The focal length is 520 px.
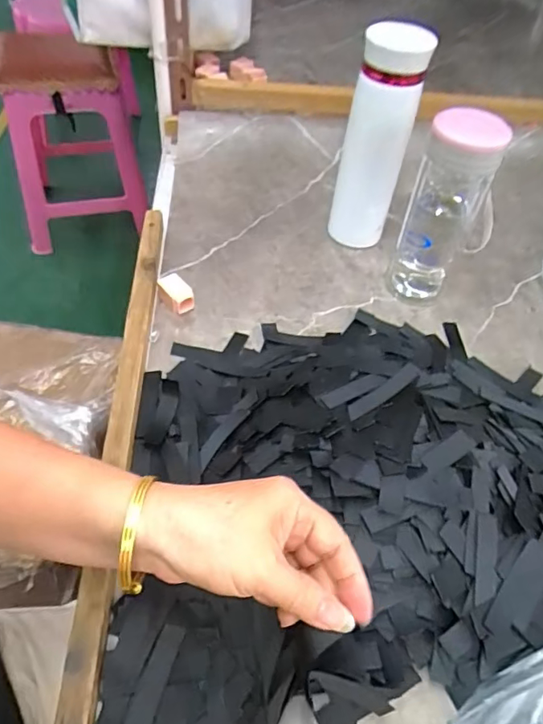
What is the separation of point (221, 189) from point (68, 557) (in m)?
0.51

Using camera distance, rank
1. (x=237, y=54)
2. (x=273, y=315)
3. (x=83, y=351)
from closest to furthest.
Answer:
(x=273, y=315), (x=83, y=351), (x=237, y=54)

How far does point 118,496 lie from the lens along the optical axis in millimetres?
263

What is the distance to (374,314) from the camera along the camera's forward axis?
0.55 metres

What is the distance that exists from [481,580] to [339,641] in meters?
0.10

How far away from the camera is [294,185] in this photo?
69.4 centimetres

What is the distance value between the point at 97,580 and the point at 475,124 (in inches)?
17.97

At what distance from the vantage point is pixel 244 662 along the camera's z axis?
32.3 centimetres

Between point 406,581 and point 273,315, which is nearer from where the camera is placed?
point 406,581

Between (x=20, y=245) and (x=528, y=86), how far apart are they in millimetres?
1374

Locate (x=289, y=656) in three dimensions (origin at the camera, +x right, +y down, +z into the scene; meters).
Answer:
(0.011, 0.183, 0.323)

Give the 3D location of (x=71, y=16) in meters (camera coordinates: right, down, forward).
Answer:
(-0.267, -0.461, 0.691)

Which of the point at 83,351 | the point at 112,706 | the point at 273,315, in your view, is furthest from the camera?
the point at 83,351

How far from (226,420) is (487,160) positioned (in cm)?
31.2

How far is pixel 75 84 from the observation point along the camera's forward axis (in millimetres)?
1316

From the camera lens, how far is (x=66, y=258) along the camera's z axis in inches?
62.07

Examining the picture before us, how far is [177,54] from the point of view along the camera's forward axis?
70.4cm

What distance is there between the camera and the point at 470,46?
0.98 m

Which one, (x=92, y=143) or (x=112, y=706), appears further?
(x=92, y=143)

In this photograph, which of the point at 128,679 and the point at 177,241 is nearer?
the point at 128,679

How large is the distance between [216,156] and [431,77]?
44.5cm

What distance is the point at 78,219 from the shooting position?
5.027ft

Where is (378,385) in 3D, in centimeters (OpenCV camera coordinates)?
(8.3, 1.8, 40.1)
